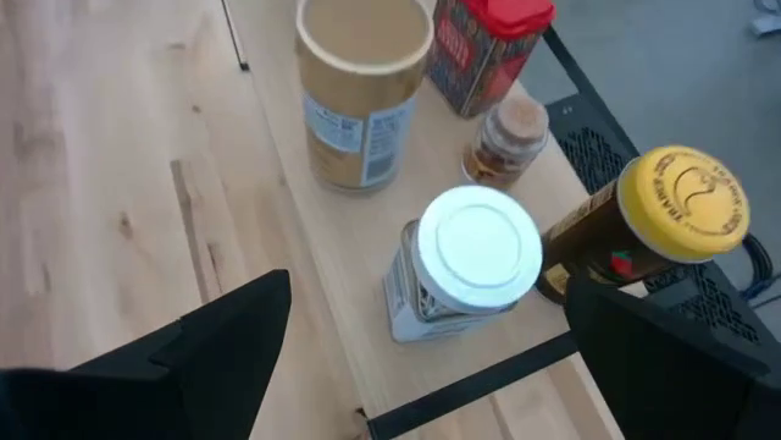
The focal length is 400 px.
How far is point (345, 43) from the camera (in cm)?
16.1
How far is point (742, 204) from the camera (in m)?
0.158
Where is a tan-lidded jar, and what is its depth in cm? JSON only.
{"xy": [364, 37], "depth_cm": 16.7}
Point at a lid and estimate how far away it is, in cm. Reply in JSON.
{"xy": [476, 248], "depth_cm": 13.5}
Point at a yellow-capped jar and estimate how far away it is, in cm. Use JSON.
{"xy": [663, 219], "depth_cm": 15.2}
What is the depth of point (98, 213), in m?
0.377
